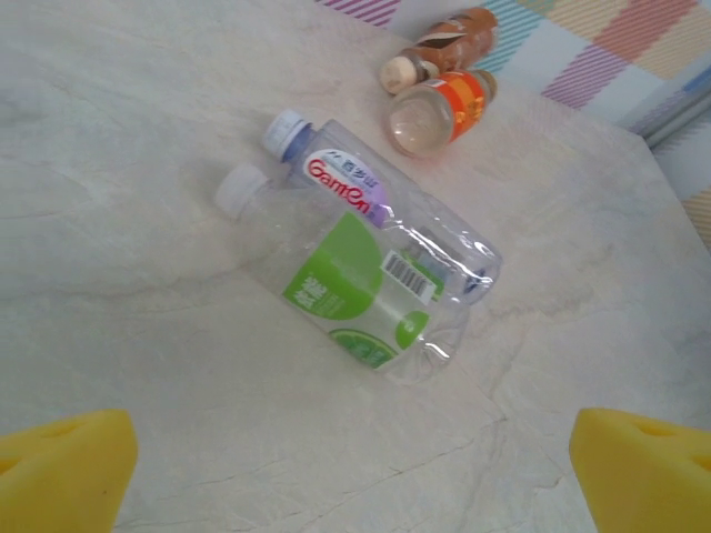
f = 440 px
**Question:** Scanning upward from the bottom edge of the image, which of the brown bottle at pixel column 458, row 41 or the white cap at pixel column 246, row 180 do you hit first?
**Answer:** The white cap.

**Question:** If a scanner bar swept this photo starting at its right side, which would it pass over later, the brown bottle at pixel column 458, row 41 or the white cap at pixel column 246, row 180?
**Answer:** The white cap.

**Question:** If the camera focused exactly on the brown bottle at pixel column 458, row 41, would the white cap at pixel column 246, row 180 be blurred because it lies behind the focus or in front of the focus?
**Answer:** In front of the focus.

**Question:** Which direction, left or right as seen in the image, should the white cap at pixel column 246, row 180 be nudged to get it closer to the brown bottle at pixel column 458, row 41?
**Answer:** Right.

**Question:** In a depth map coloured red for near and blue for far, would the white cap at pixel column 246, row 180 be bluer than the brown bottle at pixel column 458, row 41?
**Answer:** No.

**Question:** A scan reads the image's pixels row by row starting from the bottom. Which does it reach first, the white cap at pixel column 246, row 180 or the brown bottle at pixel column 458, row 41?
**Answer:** The white cap.

